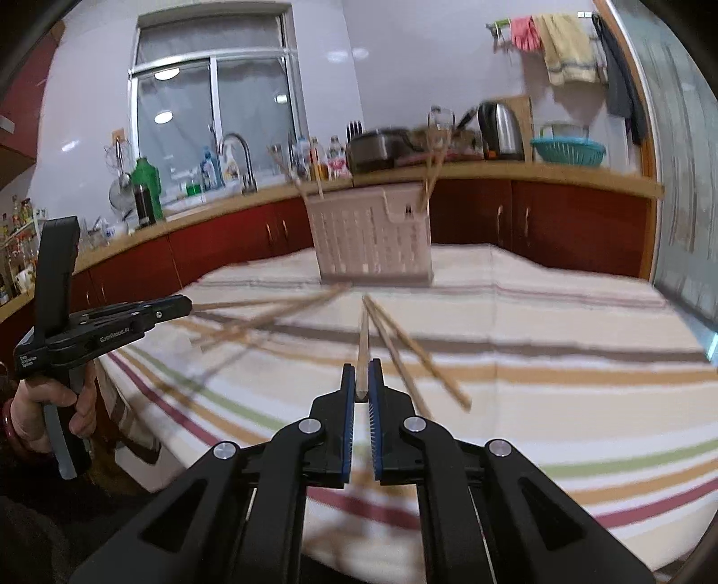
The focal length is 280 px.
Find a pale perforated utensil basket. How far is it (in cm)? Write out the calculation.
Position in the image: (370, 234)
Opposite edges: (364, 187), (373, 283)
Size in the image = √((373 − 364)² + (283 − 187)²) = 96 px
Physical size ≈ 14.2 cm
Depth = focal length × physical size / size in the image = 280 × 14.2 / 96 = 41.4 cm
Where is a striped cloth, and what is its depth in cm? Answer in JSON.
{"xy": [584, 369], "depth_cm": 18.3}
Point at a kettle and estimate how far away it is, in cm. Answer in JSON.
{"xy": [502, 140], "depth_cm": 67.5}
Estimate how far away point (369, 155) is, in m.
1.137
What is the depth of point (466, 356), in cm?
24.1
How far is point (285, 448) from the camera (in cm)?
6.8
